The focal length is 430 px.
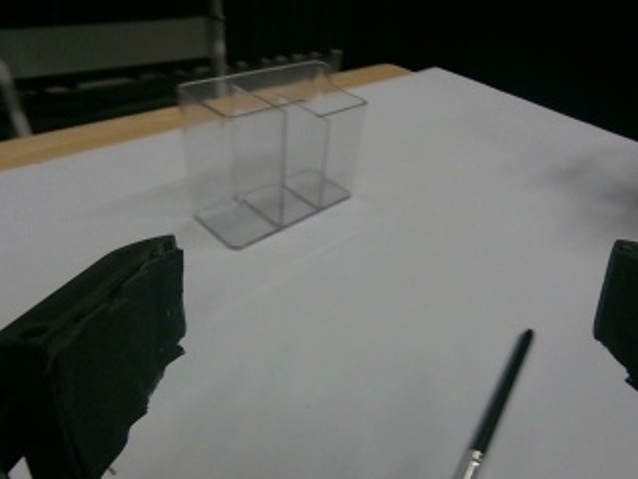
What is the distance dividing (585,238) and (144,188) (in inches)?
14.96

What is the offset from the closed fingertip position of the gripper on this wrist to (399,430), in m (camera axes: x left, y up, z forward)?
(-0.023, -0.090, 0.104)

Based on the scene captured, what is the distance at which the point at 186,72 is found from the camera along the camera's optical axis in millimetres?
2221

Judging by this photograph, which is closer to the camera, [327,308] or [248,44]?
[327,308]

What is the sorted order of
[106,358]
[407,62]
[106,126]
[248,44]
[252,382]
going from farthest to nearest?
[248,44] > [407,62] > [106,126] > [252,382] > [106,358]

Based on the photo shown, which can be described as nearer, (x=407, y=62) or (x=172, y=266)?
(x=172, y=266)

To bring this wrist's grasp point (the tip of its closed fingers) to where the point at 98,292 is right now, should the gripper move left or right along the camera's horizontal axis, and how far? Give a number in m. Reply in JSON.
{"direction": "left", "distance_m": 0.052}

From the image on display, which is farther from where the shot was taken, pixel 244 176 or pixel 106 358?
pixel 244 176

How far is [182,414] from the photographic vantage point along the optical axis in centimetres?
21.3

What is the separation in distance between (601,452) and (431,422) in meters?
0.09

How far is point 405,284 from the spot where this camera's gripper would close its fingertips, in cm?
19.5

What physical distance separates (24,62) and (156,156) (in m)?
1.41

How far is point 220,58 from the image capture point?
5.801 feet

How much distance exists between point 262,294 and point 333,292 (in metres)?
0.05

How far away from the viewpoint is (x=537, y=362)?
0.26 m

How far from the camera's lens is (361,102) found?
0.34 meters

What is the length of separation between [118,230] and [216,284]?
90 millimetres

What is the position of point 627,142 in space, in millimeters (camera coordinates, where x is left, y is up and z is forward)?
(-414, 130, 551)

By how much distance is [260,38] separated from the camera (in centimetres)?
241.0

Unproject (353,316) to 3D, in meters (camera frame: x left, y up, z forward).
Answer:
(-0.022, -0.048, 0.272)

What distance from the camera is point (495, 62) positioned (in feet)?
4.17

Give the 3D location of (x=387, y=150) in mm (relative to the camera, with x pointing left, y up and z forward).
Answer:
(-74, 95, 459)

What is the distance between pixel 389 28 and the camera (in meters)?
1.53

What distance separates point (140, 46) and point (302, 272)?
1.64 metres

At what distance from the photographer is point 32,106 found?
1.80m

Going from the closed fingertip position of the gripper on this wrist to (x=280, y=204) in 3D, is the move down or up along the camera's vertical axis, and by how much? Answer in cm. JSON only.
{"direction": "up", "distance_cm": 3.2}

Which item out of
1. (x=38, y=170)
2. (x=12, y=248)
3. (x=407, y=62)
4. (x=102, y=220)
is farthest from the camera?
(x=407, y=62)
